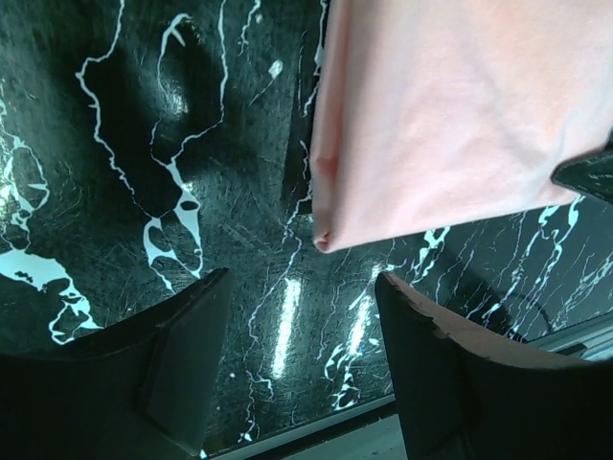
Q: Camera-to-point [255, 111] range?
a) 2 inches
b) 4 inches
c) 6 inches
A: c)
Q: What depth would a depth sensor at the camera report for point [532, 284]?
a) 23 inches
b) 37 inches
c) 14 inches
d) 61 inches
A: c)
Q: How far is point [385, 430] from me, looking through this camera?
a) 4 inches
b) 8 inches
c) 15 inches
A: c)
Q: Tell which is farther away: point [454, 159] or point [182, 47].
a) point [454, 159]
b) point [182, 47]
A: a)
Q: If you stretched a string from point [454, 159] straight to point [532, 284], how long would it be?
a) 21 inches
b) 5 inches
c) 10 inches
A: c)
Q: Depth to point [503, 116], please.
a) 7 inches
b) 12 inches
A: a)
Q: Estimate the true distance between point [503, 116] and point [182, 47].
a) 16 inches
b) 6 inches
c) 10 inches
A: b)
